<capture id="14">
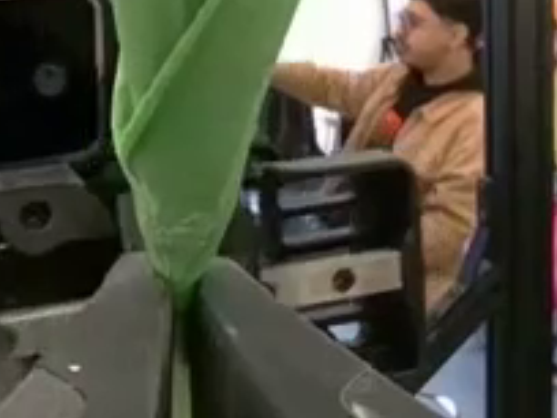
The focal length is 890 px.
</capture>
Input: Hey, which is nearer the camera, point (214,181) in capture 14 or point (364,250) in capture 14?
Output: Point (214,181) in capture 14, it seems.
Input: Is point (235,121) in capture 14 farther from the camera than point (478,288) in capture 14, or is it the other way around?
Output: Probably point (478,288) in capture 14.
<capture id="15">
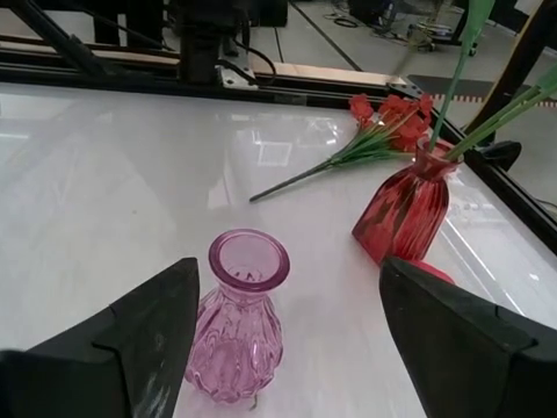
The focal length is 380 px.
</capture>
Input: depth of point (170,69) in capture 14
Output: Its depth is about 101 millimeters.
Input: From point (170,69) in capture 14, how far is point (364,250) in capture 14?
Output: 127 millimeters or so.
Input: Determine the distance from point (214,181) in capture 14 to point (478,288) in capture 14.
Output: 567 millimeters
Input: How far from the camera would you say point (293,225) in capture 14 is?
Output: The camera is 216 millimeters from point (293,225) in capture 14.
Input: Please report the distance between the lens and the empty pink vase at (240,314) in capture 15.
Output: About 182 millimeters from the camera.
